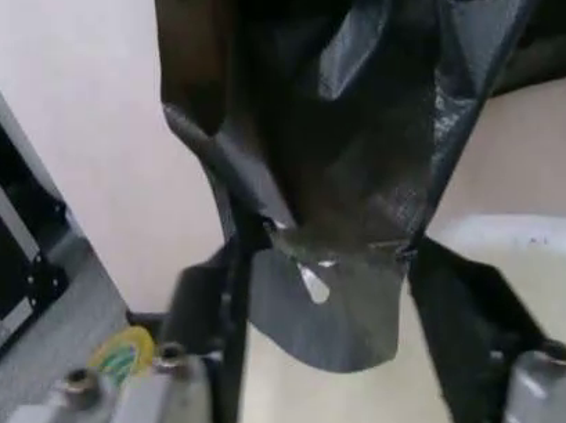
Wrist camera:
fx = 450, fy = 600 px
Prompt: Now determine: point (43, 47) or point (147, 304), which is farther from the camera?
Response: point (147, 304)

Prompt: Point (87, 7) — depth (centimeters)?
Response: 45.5

Prompt: Which one is farther, camera-wise: point (123, 230) or point (17, 6)?
Response: point (123, 230)

